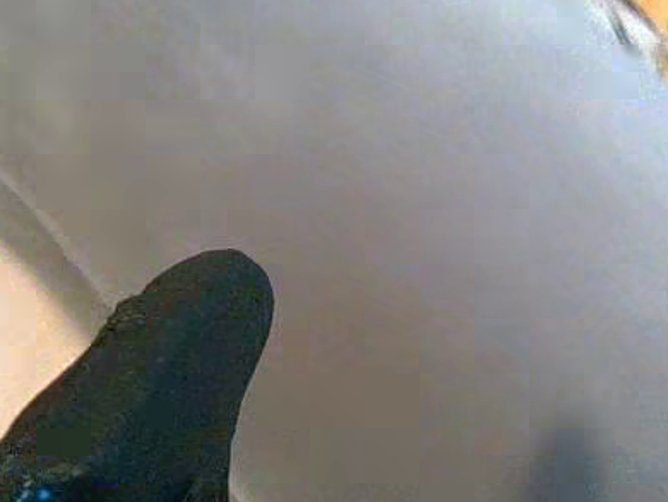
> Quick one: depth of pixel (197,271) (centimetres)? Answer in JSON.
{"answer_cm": 9.4}
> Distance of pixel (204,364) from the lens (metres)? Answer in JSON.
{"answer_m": 0.080}
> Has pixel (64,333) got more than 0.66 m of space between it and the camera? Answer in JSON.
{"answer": false}
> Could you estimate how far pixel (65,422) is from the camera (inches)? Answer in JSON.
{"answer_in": 2.6}
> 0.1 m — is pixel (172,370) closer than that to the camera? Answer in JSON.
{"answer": true}
